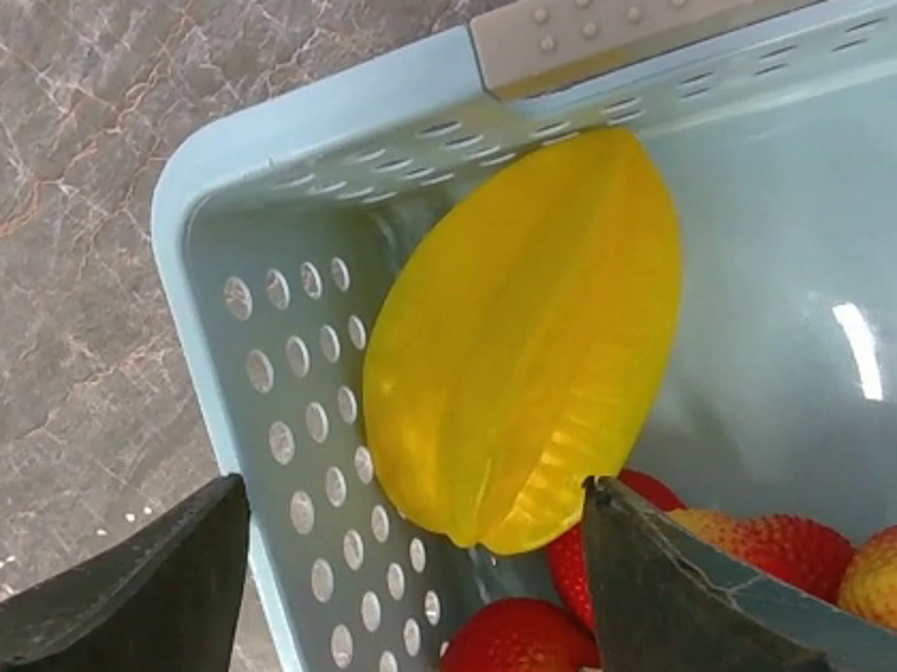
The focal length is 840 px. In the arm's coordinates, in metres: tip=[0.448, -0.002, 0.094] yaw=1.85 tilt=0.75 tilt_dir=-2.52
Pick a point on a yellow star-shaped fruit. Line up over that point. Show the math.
Yellow star-shaped fruit: pixel (526, 365)
Going straight down, the gripper lands at: (452, 448)
Offset right in the image ≈ 0.016 m
Offset up in the image ≈ 0.018 m
Image right, in the arm's axes = (cos(yaw), sin(yaw)) = (cos(1.85), sin(1.85)) = (-0.276, 0.961)
Image up, in the arm's axes = (-sin(yaw), cos(yaw)) = (-0.961, -0.276)
Move = offset right × image right + offset up × image up = 0.016 × (-0.276, 0.961) + 0.018 × (-0.961, -0.276) = (-0.022, 0.010) m
New position = tip + move = (0.448, -0.002) + (-0.022, 0.010) = (0.426, 0.008) m
Length of the move = √((-0.022)² + 0.010²) = 0.024 m
Lined up already (within 0.02 m)? 0.024 ≥ 0.02, so no
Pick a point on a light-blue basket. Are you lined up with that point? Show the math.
Light-blue basket: pixel (231, 199)
Going straight down, the gripper lands at: (452, 448)
Offset right in the image ≈ -0.034 m
Offset up in the image ≈ 0.050 m
Image right, in the arm's axes = (cos(yaw), sin(yaw)) = (cos(1.85), sin(1.85)) = (-0.276, 0.961)
Image up, in the arm's axes = (-sin(yaw), cos(yaw)) = (-0.961, -0.276)
Move = offset right × image right + offset up × image up = -0.034 × (-0.276, 0.961) + 0.050 × (-0.961, -0.276) = (-0.039, -0.046) m
New position = tip + move = (0.448, -0.002) + (-0.039, -0.046) = (0.409, -0.048) m
Length of the move = √((-0.039)² + (-0.046)²) = 0.060 m
Lined up (within 0.02 m)? 0.060 ≥ 0.02, so no
